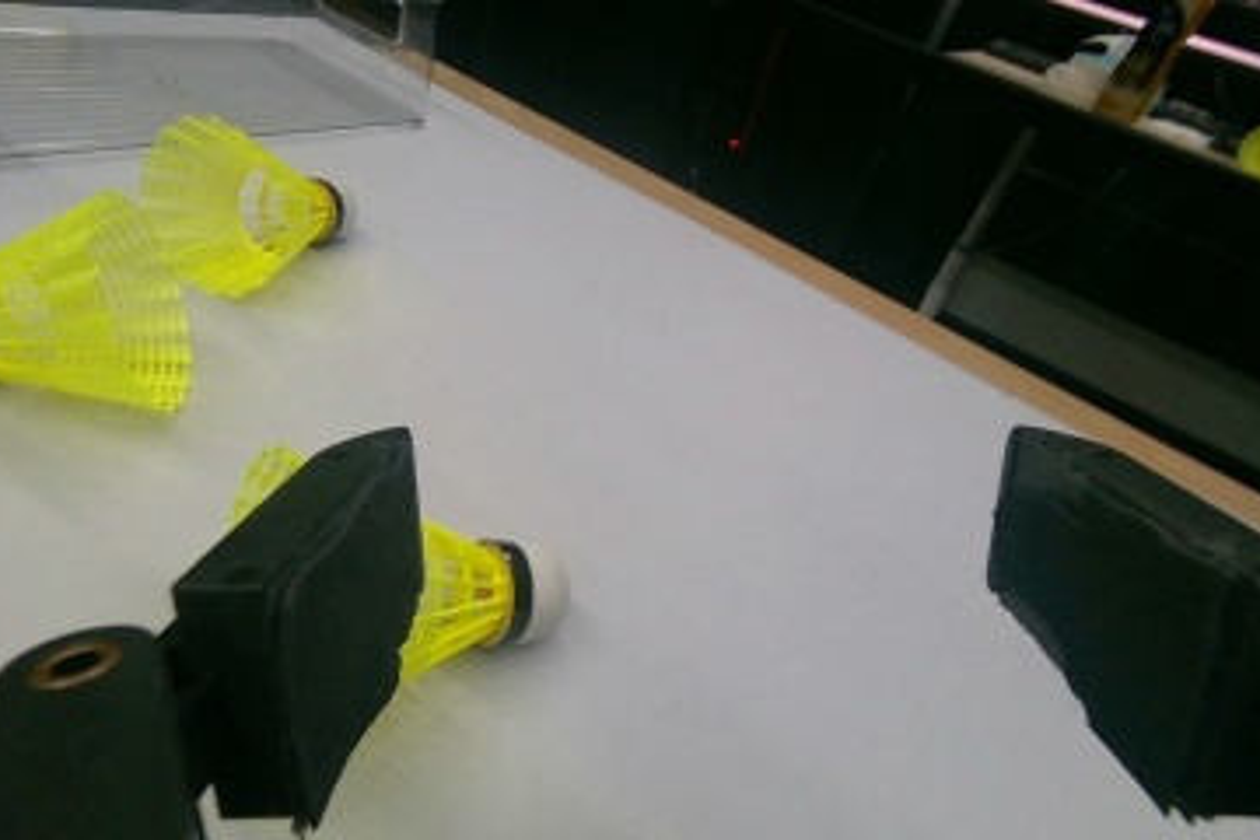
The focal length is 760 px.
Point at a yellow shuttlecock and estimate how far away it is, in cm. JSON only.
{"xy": [54, 316], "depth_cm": 20.0}
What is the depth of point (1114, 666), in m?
0.075
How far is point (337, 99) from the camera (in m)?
0.428
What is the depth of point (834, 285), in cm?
51.1
